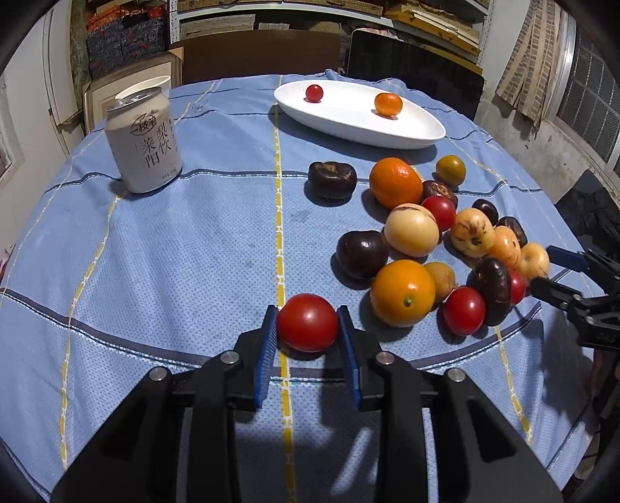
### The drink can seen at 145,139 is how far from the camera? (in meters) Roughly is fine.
0.14 meters.

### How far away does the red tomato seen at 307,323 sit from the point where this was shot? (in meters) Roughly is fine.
0.10 meters.

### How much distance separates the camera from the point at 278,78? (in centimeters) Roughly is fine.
45 centimeters.

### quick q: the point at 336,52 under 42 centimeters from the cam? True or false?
False.

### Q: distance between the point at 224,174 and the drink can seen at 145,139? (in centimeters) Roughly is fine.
8 centimeters.

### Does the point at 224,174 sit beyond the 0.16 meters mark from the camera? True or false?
True.

